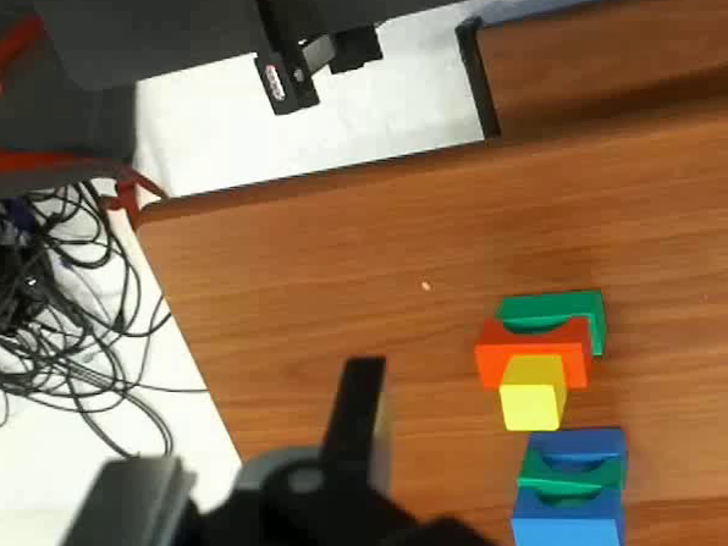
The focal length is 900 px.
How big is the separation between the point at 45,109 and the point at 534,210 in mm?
1021

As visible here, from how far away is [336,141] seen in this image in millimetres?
1370

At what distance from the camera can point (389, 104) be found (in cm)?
130.5

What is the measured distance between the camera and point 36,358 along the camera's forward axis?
183.4cm

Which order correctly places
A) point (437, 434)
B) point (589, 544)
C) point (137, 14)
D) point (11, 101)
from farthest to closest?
point (11, 101)
point (437, 434)
point (137, 14)
point (589, 544)

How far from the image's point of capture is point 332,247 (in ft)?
1.85

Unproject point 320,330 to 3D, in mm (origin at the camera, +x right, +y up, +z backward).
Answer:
(-27, -38, -601)

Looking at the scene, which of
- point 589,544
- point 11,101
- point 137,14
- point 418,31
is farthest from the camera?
point 11,101

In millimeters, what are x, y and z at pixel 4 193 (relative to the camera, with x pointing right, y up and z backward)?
(-517, 115, -1395)

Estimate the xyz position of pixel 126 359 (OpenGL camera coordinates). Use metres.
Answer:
(-0.442, -0.165, -1.769)

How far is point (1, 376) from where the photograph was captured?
189.6cm

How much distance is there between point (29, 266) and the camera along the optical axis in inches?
65.76

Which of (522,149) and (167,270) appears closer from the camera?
(522,149)

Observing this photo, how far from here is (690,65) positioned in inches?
30.99

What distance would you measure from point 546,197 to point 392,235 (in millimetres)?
99

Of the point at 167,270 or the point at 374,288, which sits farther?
the point at 167,270

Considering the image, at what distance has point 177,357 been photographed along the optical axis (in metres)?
1.73

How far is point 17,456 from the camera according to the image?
2.02 meters

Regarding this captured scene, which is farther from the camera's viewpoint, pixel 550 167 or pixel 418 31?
pixel 418 31

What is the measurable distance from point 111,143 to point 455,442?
3.268 ft

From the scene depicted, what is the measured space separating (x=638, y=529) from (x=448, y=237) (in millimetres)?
245

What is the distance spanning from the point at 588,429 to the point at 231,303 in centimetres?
25.0

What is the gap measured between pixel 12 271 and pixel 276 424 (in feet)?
3.76
